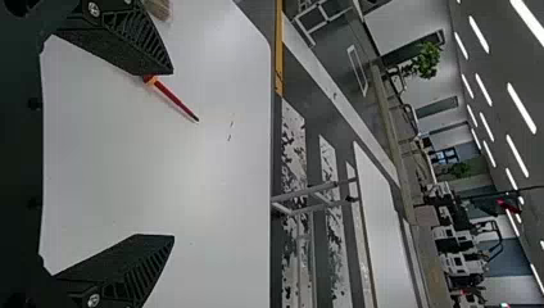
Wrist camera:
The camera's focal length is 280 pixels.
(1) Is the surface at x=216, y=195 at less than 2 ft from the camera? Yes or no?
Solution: Yes.
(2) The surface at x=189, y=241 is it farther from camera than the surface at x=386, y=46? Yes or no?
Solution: No.
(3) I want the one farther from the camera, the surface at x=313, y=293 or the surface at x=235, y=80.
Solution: surface at x=313, y=293
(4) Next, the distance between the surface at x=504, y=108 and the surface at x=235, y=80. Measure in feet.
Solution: 24.2
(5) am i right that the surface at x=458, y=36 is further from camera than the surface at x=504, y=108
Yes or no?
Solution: Yes.
